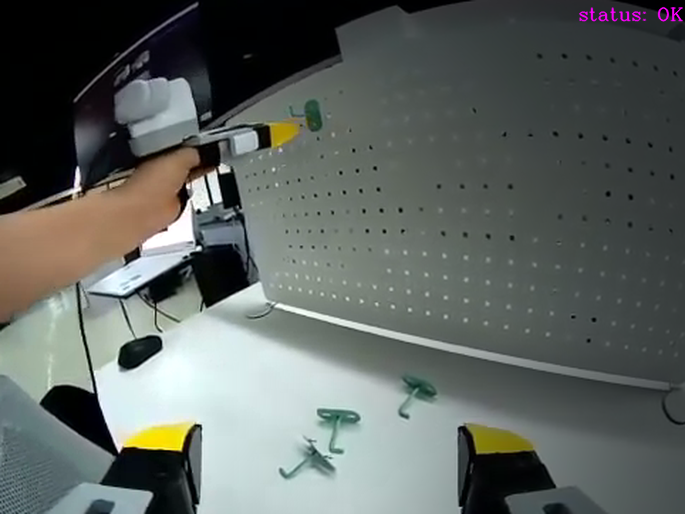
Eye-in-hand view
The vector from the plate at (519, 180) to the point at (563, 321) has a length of 15 centimetres.
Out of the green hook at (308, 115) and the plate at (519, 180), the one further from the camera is the green hook.
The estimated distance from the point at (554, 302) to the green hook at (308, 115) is 37 centimetres.
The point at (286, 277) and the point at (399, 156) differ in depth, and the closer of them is the point at (399, 156).
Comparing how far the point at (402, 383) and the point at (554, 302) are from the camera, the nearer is the point at (554, 302).
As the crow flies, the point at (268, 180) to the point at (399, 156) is 23 centimetres.
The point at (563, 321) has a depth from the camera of 25 centimetres.
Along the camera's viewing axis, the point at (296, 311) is 54 centimetres out.
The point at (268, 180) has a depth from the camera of 47 centimetres.
